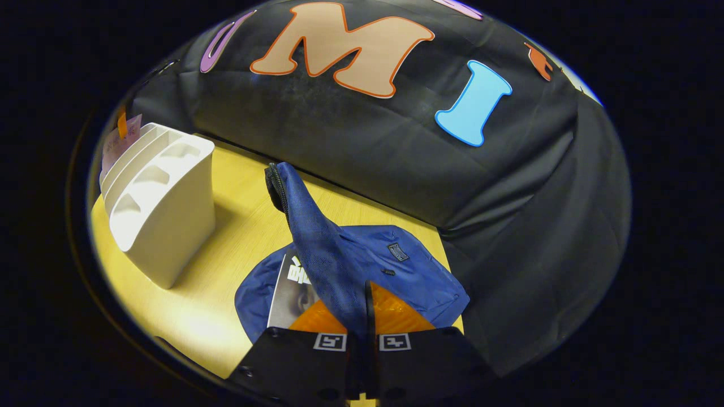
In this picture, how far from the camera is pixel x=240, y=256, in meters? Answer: Pixel x=240, y=256 lies at roughly 0.273 m from the camera.
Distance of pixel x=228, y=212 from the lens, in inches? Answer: Pixel x=228, y=212 has a depth from the camera of 12.8 in.
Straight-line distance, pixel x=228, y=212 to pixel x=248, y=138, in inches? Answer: The straight-line distance between pixel x=228, y=212 and pixel x=248, y=138 is 11.2 in.
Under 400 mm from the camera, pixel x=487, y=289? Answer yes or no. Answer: No.
